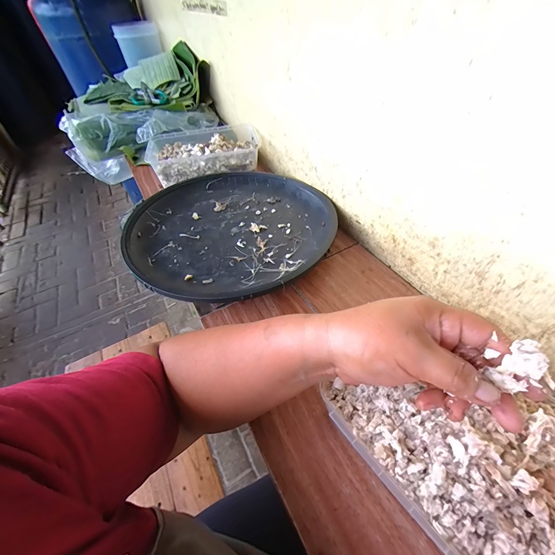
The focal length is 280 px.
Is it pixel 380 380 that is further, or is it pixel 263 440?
pixel 263 440

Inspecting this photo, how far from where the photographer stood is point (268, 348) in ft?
0.788

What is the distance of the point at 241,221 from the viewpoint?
542 mm

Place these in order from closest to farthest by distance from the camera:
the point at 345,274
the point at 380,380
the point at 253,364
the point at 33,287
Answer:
the point at 380,380
the point at 253,364
the point at 345,274
the point at 33,287

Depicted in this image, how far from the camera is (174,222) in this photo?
54.6 centimetres

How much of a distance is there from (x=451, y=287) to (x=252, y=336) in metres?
0.292

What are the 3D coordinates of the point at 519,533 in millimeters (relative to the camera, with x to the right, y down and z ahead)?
(158, 167, 182)

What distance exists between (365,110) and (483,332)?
34.1cm

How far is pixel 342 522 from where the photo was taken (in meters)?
0.256

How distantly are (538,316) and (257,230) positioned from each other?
1.330 feet

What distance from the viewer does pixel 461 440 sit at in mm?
214

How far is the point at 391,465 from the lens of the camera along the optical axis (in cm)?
21.8

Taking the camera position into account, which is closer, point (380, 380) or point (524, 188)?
point (380, 380)

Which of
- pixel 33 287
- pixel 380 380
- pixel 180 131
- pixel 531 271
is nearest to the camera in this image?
pixel 380 380

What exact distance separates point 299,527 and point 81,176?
286.6 cm

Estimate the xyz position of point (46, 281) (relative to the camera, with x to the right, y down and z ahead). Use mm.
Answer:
(-1375, 22, 1658)

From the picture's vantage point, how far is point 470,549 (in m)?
0.189

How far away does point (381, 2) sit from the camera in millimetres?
310

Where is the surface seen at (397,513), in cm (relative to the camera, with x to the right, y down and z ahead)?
(11.2, 21.9, 25.9)

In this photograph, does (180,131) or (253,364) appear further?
(180,131)

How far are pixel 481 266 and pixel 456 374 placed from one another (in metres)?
0.217

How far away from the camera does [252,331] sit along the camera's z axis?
0.263 m
